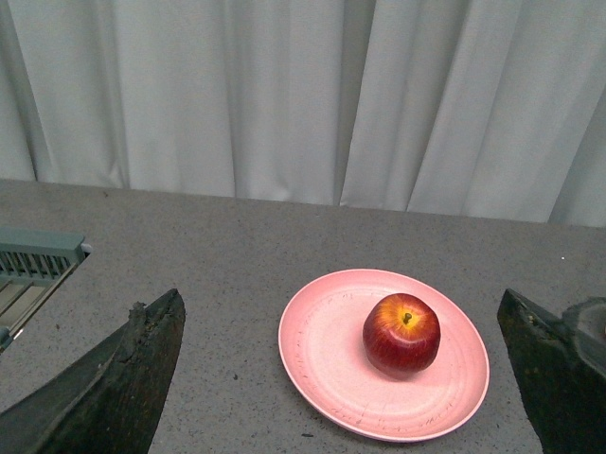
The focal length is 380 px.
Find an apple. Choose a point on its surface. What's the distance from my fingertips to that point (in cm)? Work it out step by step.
Where the fingertips would meet: pixel (340, 301), depth ~ 10.2 cm
Apple: pixel (401, 333), depth ~ 36.7 cm
Ahead = object depth - fingertip depth = 36.7 - 10.2 = 26.5 cm
Right of the fingertips ~ 8.6 cm
Down from the fingertips ~ 8.0 cm
Straight-line distance = sqrt(ahead**2 + right**2 + down**2) = sqrt(26.5**2 + 8.6**2 + 8.0**2) = 29.0 cm
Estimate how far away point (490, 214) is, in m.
0.711
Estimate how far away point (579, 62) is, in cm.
55.8
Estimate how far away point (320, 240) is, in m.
0.622
